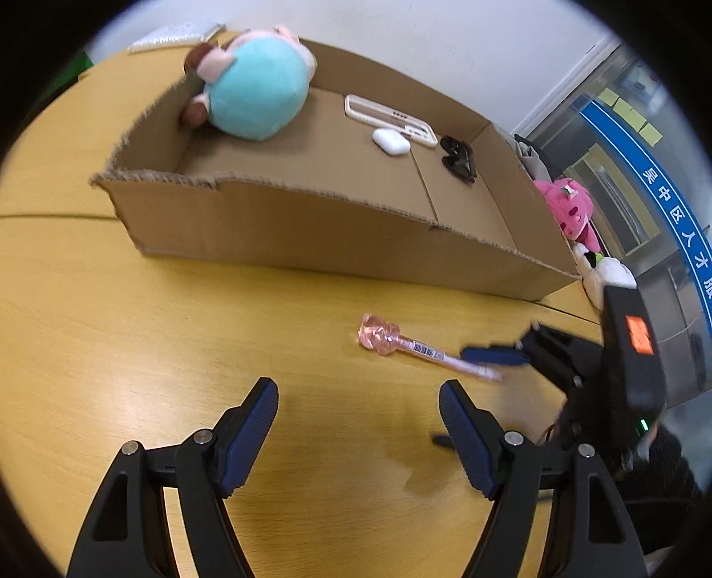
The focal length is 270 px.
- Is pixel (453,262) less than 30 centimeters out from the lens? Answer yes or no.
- Yes.
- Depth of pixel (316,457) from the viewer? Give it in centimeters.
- 13.8 centimeters.
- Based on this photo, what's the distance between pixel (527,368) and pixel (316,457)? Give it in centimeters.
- 23.8 centimeters.
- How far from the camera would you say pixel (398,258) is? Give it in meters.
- 0.172 meters.
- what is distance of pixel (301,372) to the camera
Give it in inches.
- 6.1 inches.
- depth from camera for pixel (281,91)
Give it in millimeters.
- 155 millimeters.
